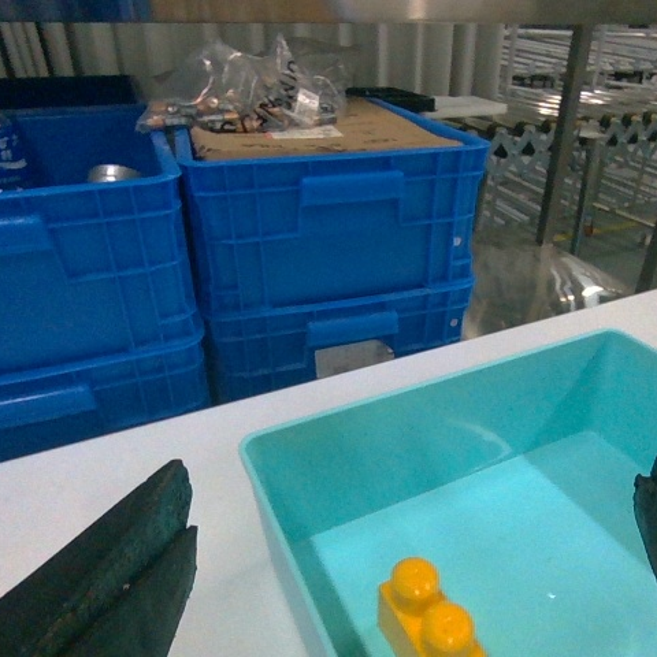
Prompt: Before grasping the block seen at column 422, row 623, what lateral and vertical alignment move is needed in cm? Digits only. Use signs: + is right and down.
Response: [+1.8, +19.2]

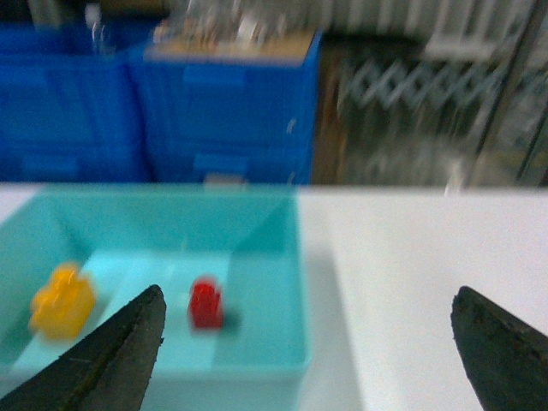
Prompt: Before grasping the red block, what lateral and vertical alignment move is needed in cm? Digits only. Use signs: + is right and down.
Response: [-8.6, +18.0]

